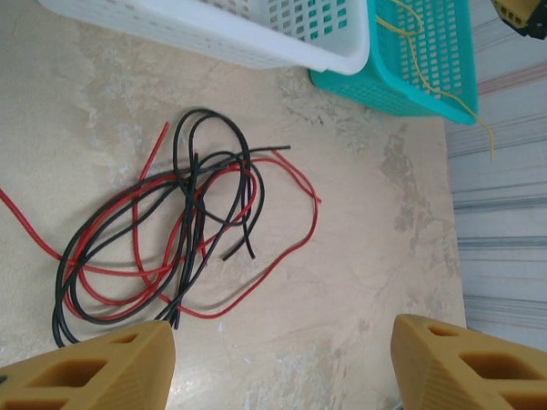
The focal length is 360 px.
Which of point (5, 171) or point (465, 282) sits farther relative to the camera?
point (465, 282)

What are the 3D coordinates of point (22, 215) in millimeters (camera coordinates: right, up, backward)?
(-152, -6, -214)

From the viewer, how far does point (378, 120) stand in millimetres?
501

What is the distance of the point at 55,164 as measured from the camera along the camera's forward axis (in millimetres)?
229

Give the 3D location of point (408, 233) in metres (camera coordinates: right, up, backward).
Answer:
(0.202, -0.042, -0.531)

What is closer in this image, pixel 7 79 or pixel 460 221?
pixel 7 79

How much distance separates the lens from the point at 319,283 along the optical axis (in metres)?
0.389

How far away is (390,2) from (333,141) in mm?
286

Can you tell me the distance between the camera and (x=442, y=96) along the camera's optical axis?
0.495 metres

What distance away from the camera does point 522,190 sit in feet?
2.078

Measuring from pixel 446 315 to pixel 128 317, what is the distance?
1.755ft

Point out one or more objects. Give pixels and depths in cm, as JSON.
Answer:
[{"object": "table", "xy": [371, 260], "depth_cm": 46.1}]

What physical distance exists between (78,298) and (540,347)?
750 mm

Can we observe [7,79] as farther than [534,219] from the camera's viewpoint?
No

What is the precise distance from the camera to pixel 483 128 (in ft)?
2.212

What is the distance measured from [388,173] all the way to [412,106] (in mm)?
117

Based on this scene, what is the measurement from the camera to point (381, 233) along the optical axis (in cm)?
48.2

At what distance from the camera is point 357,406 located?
41.5 cm
